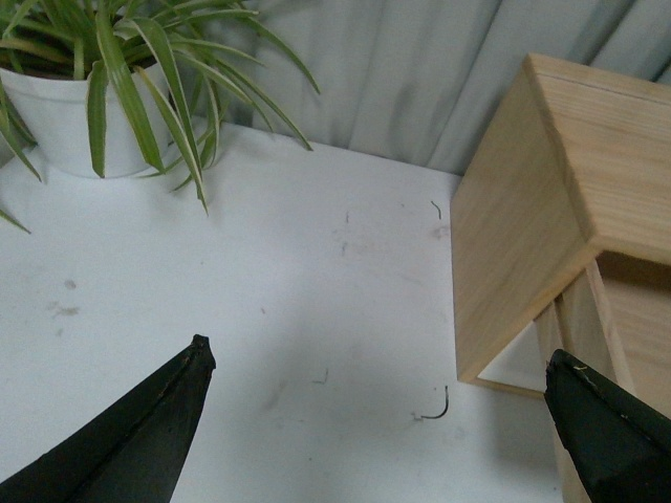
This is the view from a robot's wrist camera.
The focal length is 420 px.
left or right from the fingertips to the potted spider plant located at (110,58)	Left
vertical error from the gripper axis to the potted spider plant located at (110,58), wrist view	4 centimeters up
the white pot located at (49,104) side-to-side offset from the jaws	28 centimeters left
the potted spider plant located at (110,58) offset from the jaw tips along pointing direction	31 centimeters
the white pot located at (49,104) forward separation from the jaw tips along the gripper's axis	33 centimeters
